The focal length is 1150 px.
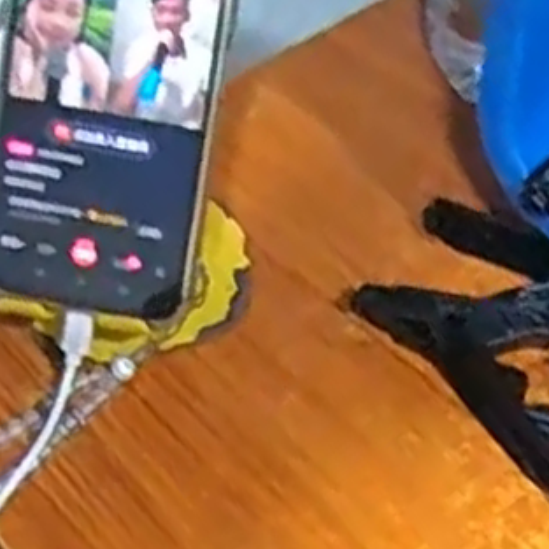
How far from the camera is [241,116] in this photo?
1.771ft

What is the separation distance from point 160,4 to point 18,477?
0.173 m

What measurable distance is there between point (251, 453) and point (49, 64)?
155 mm

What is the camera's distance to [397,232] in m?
0.480

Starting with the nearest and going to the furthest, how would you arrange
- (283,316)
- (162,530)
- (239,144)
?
(162,530) → (283,316) → (239,144)

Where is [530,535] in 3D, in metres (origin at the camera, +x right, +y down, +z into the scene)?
(0.086, 0.088, 0.386)

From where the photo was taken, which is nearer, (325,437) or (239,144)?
(325,437)

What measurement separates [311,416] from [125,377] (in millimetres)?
76

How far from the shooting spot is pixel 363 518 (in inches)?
15.19

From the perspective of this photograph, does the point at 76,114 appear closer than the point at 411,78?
Yes

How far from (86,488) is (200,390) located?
2.15 inches

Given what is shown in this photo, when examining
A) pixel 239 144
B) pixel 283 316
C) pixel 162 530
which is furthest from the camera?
pixel 239 144

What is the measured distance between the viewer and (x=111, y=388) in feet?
1.456

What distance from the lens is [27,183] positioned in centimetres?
42.1

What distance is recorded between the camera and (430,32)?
56.8 centimetres

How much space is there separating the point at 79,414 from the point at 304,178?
14.2 centimetres

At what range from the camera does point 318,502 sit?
1.277 feet

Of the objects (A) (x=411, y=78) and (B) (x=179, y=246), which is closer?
(B) (x=179, y=246)

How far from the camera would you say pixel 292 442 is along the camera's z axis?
40.6cm

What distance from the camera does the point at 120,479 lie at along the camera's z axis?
15.88 inches

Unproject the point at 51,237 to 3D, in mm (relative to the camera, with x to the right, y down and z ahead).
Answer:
(-80, -13, 422)

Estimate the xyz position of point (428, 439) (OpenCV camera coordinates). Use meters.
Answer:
(0.055, 0.059, 0.411)

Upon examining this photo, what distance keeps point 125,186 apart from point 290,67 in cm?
17.3
